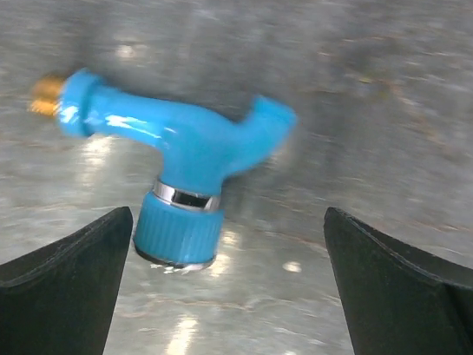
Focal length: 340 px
Determine the left-right offset of the blue faucet near (183, 145) from the fingertips. [cm] Left 1.8 centimetres.
How much more must the gripper move forward for its fingers to be level with the blue faucet near (183, 145)? [cm] 1.7 centimetres.
